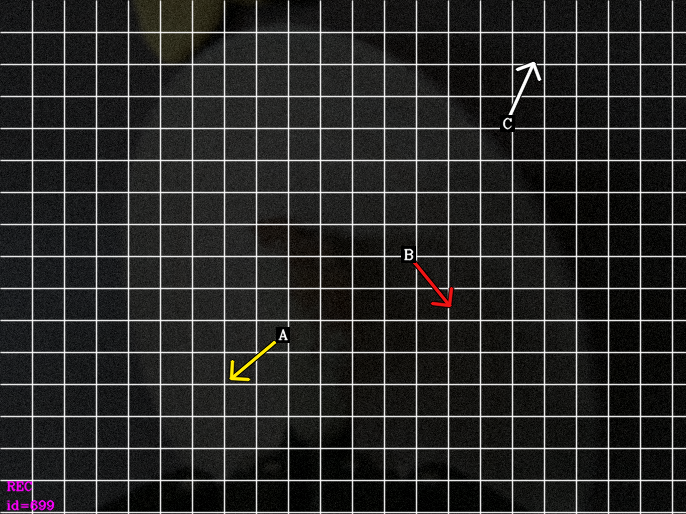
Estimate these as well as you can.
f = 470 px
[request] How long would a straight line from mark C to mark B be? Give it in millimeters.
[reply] About 99 mm.
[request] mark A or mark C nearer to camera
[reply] Mark C is nearer.
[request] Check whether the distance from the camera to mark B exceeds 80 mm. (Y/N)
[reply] Y
